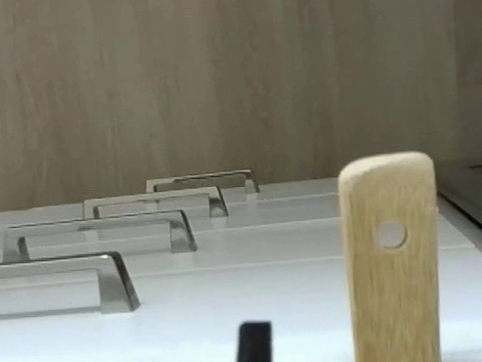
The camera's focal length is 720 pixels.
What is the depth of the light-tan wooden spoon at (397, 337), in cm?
19.6
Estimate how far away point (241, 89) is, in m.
1.135
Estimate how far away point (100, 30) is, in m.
1.137
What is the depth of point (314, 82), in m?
1.122
